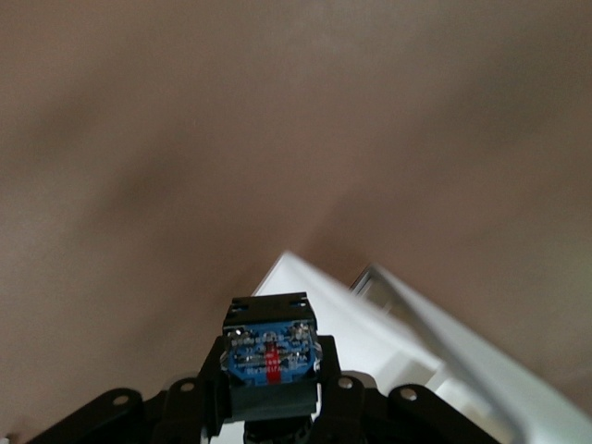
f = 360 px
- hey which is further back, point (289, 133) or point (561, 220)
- point (561, 220)
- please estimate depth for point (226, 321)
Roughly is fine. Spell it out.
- one hundred thirty-one millimetres
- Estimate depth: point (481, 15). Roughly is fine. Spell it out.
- three hundred ninety-nine millimetres
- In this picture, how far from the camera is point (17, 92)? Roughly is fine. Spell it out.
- three hundred seventy millimetres
